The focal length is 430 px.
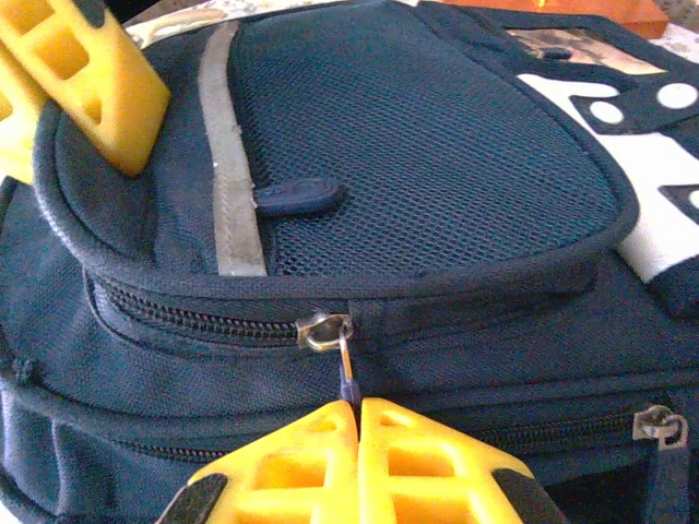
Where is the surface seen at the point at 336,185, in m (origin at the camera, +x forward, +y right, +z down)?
(0.109, -0.004, -0.019)

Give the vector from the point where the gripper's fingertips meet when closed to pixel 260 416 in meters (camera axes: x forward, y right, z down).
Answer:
(0.007, -0.023, 0.001)

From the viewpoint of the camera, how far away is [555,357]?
0.353 ft

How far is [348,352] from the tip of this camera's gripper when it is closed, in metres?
0.016

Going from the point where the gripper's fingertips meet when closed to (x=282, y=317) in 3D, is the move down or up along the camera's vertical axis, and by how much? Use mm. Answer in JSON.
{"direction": "up", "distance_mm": 23}

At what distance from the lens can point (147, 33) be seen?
45.5 centimetres

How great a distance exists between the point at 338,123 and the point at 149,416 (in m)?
0.095

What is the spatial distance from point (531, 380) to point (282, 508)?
0.073 metres

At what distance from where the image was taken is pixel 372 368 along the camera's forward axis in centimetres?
10.1

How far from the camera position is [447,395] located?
0.104m

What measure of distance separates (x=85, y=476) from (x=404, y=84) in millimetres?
153

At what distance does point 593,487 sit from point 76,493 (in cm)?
14.7

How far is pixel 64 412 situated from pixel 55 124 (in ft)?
0.232

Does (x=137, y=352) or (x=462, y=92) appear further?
(x=462, y=92)

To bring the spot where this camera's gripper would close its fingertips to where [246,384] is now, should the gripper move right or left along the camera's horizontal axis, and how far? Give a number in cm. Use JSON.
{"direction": "left", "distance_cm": 2.6}

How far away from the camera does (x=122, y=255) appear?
92 millimetres

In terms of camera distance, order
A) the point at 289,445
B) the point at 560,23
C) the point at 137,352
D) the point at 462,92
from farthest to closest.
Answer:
1. the point at 560,23
2. the point at 462,92
3. the point at 137,352
4. the point at 289,445

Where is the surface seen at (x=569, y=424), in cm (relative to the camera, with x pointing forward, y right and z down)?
(11.0, 5.7, 4.2)

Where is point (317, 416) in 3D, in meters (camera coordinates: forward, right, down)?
(0.082, -0.007, 0.030)

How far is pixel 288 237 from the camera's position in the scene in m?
0.102

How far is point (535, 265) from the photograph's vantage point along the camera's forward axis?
0.095 meters

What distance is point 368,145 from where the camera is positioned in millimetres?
123

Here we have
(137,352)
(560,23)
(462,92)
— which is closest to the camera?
(137,352)

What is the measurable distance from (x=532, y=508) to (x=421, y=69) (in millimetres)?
141

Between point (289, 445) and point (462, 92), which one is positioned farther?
point (462, 92)

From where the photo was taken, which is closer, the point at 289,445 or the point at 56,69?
the point at 289,445

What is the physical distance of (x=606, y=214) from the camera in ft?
0.349
